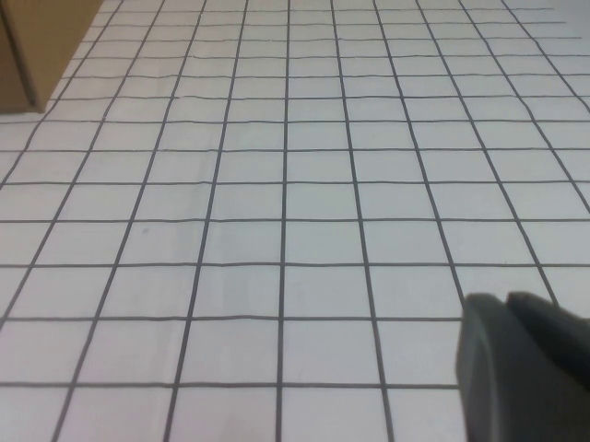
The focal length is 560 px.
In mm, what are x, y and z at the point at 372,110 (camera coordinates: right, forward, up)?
(69, 450, 94)

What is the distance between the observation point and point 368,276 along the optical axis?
310mm

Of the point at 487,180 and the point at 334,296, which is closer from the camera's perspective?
the point at 334,296

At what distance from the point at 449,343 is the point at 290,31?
0.403 m

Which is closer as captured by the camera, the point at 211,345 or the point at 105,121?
the point at 211,345

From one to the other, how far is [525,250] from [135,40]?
425mm

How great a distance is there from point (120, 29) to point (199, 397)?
18.03 inches

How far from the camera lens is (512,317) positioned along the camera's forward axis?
101mm

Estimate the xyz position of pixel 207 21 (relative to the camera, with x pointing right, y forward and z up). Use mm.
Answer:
(-85, 598, 220)

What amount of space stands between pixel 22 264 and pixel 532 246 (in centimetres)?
29.5

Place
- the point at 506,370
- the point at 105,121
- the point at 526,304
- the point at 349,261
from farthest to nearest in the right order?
the point at 105,121, the point at 349,261, the point at 526,304, the point at 506,370

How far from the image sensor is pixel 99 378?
26.3 centimetres

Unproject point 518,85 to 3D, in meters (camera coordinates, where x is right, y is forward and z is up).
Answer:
(0.197, 0.478, 0.121)

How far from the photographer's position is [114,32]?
0.580 meters

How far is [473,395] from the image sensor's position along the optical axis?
0.107m

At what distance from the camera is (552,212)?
34.9cm

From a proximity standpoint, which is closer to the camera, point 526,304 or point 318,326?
point 526,304

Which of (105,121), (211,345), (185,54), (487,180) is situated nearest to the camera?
(211,345)

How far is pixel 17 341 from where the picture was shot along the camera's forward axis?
0.920ft

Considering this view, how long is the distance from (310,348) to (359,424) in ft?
0.147

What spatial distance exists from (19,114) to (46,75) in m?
0.039

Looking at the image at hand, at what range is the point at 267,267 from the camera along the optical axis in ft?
1.039

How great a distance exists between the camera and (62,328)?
0.939 ft
